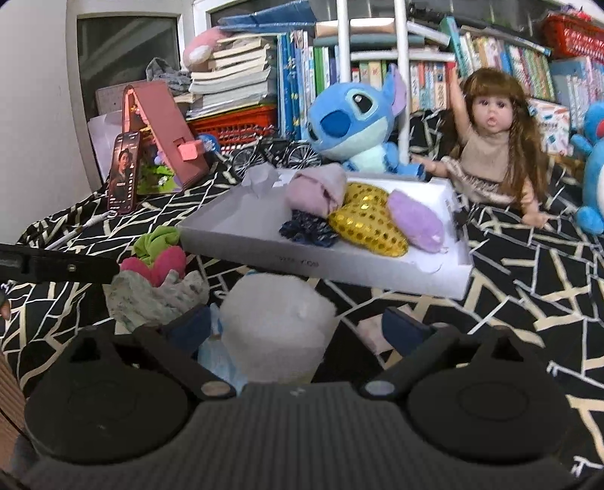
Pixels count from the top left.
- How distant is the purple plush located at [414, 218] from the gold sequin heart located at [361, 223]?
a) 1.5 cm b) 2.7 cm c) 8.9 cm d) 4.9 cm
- d)
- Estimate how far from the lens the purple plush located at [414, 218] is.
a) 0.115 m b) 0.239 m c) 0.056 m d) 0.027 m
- b)
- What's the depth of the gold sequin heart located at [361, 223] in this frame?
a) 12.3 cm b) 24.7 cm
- b)
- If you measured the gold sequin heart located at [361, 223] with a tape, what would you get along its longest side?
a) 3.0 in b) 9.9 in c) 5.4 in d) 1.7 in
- a)
